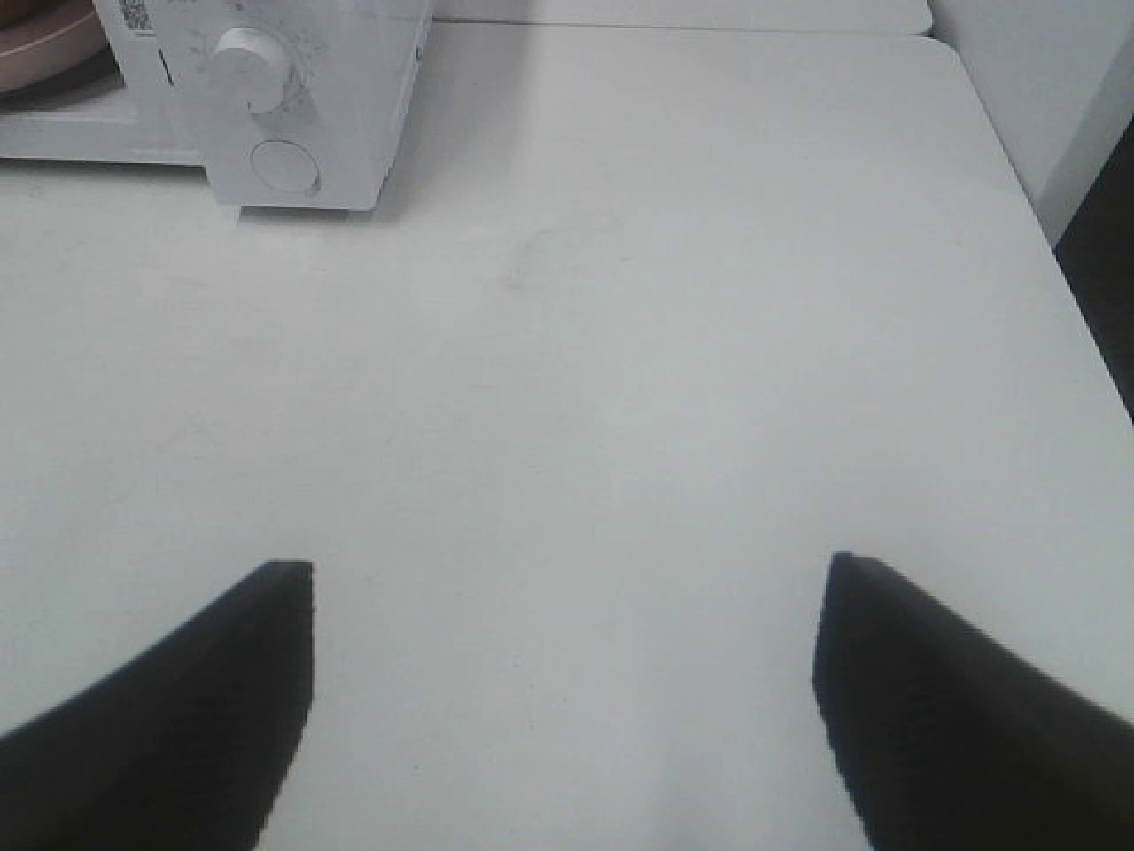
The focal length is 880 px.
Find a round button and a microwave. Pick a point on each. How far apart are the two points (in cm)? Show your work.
Round button: pixel (286, 167), depth ≈ 49.0 cm
Microwave: pixel (280, 96), depth ≈ 44.0 cm
Offset in the image plane ≈ 2.6 cm
Depth offset = 49.0 - 44.0 = 5.0 cm
Total distance = √(offset in the image plane² + depth offset²) = √(2.6² + 5.0²) = 5.6 cm
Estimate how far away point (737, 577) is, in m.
0.385
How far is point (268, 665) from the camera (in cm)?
10.1
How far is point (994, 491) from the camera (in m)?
0.415
